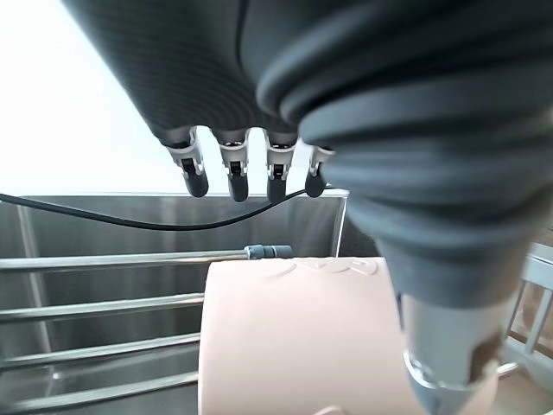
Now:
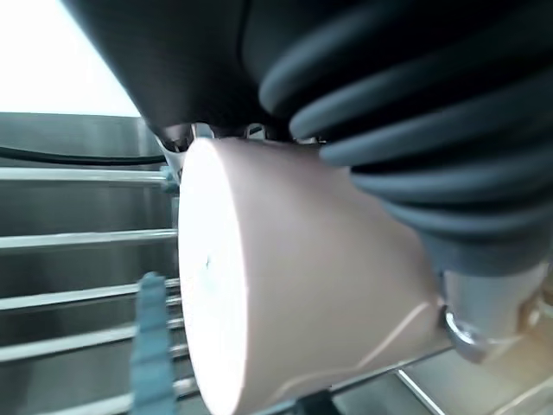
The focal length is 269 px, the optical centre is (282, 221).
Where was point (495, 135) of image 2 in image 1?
on the gripper
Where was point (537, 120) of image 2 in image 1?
on the gripper
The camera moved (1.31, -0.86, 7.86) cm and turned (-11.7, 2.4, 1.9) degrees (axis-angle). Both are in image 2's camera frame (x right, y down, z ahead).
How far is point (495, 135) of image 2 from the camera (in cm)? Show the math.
In image 1: it moves with the camera, so can't triangulate
Depth by eye ≈ 5.0 cm
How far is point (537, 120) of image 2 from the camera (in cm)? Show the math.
In image 1: it moves with the camera, so can't triangulate
Depth by eye ≈ 4.6 cm
